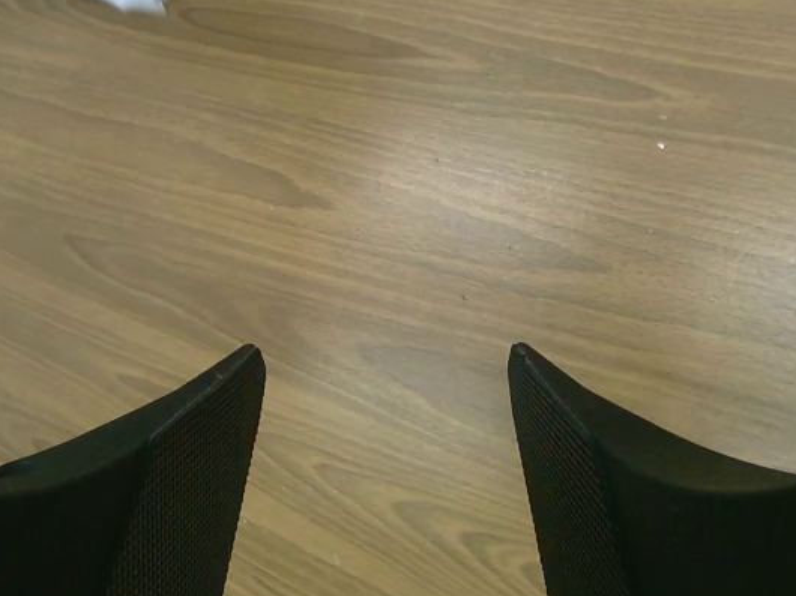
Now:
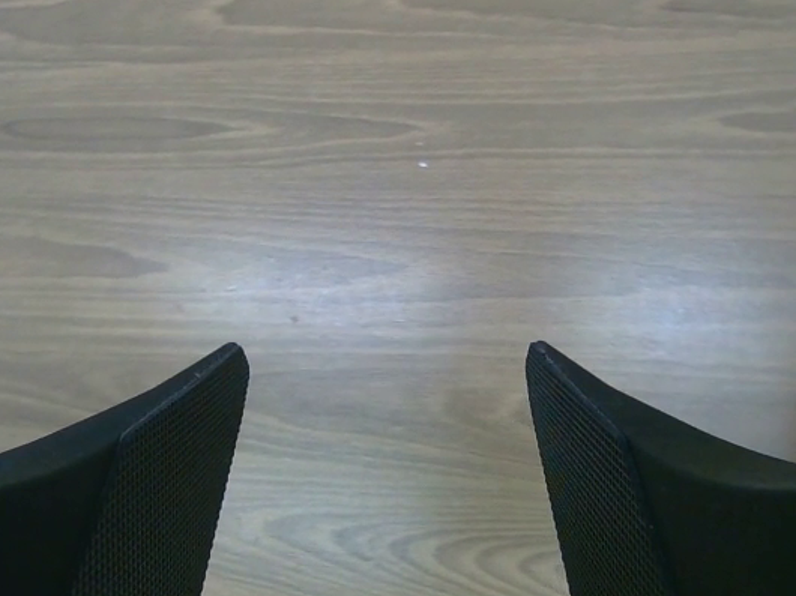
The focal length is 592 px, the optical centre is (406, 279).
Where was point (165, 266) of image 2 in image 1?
[330, 204]
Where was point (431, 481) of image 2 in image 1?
hidden
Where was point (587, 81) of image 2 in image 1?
out of view
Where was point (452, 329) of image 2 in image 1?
[651, 357]
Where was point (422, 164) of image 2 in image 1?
[660, 145]
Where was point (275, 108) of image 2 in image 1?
[485, 38]
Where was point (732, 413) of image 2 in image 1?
out of view
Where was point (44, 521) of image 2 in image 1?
on the gripper
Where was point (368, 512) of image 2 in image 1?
[505, 525]
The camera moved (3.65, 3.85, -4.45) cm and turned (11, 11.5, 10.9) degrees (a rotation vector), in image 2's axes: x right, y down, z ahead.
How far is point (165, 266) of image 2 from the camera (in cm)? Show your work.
In image 1: (330, 204)
Lens distortion: small
With the camera's turn undone = (330, 204) rotated by (-11, -11.5, -10.9) degrees = (203, 345)
Parallax in y = 345 - 266 = 79 px
Pixels from centre = 345 - 279 = 66 px
Depth = (focal length · move down - pixels from centre · move ahead) / parallax = (592 · 3.85 - 66 · (-4.45)) / 79 = (2279.2 - (-293.7)) / 79 = 2572.9 / 79 = 32.6 cm
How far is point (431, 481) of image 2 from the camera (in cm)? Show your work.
In image 1: hidden, so can't triangulate
Depth ≈ 28.1 cm
